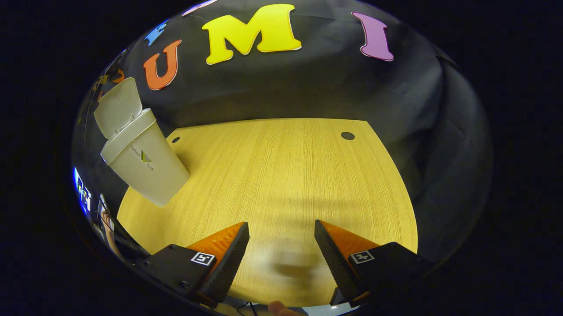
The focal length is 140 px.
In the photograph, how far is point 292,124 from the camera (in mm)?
564

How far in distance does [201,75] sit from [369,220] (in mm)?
775

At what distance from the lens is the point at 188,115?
22.40 inches

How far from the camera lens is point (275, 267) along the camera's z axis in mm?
203

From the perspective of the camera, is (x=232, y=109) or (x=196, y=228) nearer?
(x=196, y=228)

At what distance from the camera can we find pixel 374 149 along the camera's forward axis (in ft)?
1.362

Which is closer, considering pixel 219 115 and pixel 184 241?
pixel 184 241

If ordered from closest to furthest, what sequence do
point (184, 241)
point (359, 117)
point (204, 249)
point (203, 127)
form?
point (204, 249), point (184, 241), point (359, 117), point (203, 127)

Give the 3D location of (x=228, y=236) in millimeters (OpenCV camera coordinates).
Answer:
(-51, 81, 108)

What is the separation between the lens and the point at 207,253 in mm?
74

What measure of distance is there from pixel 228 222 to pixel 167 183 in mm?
237

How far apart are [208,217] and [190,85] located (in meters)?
0.590

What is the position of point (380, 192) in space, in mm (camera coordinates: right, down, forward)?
(261, 90, 298)

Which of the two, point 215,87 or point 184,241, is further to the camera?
point 215,87

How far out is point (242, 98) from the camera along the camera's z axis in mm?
501

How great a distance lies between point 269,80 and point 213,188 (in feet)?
1.480

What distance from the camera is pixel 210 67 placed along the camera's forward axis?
0.364m

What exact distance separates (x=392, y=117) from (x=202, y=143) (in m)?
0.855

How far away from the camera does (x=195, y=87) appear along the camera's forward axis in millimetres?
433

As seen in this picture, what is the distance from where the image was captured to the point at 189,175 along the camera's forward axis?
40.2 centimetres

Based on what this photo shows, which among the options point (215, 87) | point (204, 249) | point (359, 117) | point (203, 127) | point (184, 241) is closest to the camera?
point (204, 249)

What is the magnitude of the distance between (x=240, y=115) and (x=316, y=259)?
64.6 centimetres

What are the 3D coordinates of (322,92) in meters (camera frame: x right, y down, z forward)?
(0.152, -0.295, 0.451)
